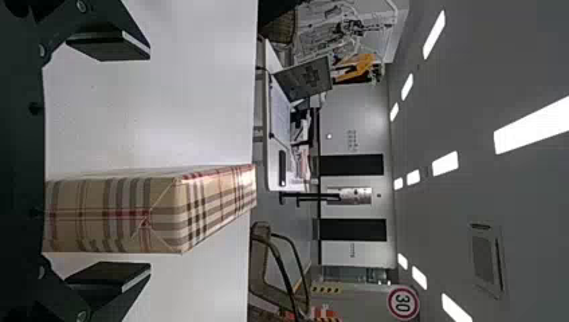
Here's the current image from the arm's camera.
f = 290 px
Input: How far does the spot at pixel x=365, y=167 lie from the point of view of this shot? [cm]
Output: 963.1
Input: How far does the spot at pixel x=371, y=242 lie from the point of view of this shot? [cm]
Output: 932.5
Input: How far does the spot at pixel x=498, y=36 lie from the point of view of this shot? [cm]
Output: 325.0
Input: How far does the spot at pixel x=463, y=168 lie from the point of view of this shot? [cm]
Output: 423.3
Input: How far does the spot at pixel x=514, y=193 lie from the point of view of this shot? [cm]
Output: 299.8
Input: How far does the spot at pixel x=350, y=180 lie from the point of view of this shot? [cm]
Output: 971.0
